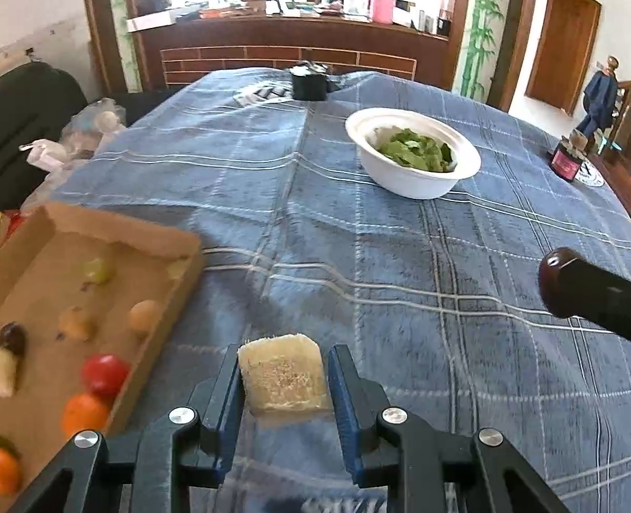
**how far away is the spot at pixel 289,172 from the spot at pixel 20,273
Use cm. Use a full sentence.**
The real-world distance between the spot at pixel 20,273 and the spot at pixel 289,172 is approximately 30.9 centimeters.

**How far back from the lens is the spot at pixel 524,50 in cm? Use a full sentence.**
Judging by eye, the spot at pixel 524,50 is 80.7 centimeters from the camera.

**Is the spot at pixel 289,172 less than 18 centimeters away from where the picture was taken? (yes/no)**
no

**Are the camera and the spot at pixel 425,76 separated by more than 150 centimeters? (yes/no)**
no

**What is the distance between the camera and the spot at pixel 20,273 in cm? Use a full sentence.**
Relative to the camera, the spot at pixel 20,273 sits at a depth of 22.4 centimeters.

